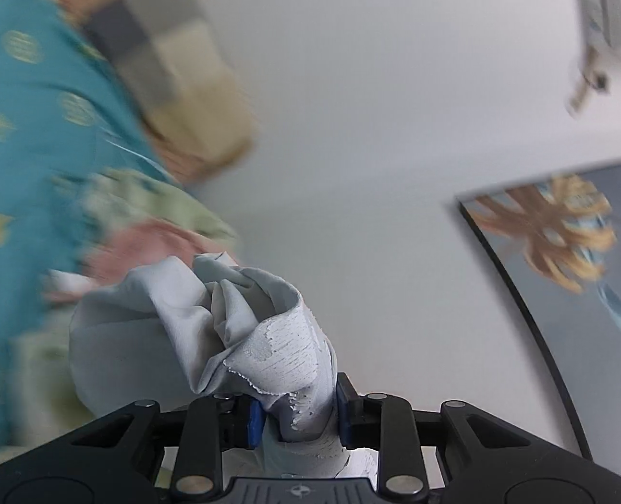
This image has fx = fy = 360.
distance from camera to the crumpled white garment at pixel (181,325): 4.6 inches
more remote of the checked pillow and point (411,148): point (411,148)
